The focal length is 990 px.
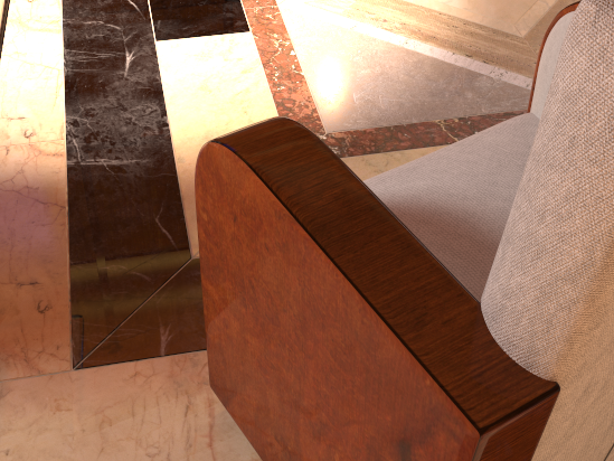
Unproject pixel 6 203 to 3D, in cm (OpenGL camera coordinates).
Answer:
(-61, 6, -200)

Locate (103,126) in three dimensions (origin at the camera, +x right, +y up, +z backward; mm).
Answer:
(-455, 231, -2198)

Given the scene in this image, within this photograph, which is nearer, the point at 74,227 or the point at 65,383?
the point at 65,383

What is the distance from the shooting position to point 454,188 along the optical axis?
1451 mm

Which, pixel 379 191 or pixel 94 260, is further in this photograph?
pixel 94 260

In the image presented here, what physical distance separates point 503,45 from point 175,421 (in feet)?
4.42

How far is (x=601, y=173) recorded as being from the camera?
770mm

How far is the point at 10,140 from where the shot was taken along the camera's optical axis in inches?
84.9

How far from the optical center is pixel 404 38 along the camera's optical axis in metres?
2.49

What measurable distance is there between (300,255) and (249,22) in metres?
1.55

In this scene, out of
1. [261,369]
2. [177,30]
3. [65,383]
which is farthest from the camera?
[177,30]

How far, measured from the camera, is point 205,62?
2397 millimetres

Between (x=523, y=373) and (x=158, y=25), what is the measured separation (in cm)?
180

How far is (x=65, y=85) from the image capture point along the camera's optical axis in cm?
232

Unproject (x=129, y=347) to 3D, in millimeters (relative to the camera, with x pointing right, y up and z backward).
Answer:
(-307, -200, -1728)

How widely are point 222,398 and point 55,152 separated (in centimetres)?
81

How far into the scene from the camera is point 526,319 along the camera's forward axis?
926 millimetres

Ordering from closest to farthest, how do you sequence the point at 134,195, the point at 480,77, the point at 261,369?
the point at 261,369
the point at 134,195
the point at 480,77

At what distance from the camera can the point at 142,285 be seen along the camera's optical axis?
184 cm

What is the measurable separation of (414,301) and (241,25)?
1.65 m

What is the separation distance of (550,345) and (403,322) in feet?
0.49

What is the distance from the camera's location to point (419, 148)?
2153mm

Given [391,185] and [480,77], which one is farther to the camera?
[480,77]
